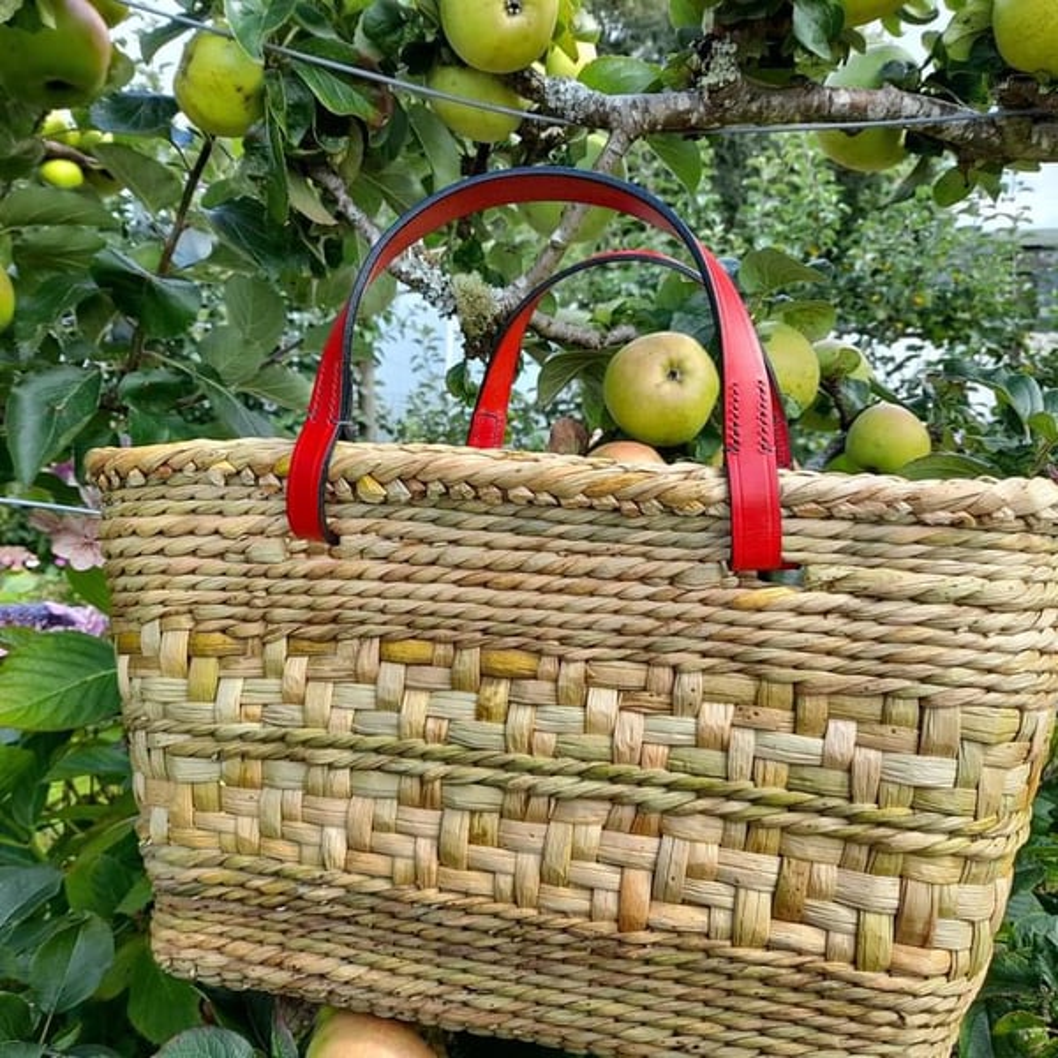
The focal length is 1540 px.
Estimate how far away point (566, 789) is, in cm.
67.7
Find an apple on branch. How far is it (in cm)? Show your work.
Location: (662, 388)
Edges: (618, 424), (707, 353)
Apparent size = sqrt((707 - 618)**2 + (424 - 353)**2) = 114 px
Physical size ~ 6.1 cm
Distance from the camera = focal length * physical size / apparent size = 1540 * 6.1 / 114 = 82.4 cm
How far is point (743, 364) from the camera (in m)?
0.67
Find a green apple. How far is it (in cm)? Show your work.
Location: (866, 140)
Edges: (857, 171), (877, 44)
Apparent size = sqrt((877 - 857)**2 + (171 - 44)**2) = 129 px
Physical size ~ 7.5 cm
Distance from the camera = focal length * physical size / apparent size = 1540 * 7.5 / 129 = 89.5 cm
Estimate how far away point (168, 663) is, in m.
0.72
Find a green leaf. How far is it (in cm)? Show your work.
Location: (149, 295)
Edges: (94, 261), (193, 321)
Apparent size = sqrt((193 - 94)**2 + (321 - 261)**2) = 116 px
Physical size ~ 7.0 cm
Distance from the camera = focal length * physical size / apparent size = 1540 * 7.0 / 116 = 92.9 cm
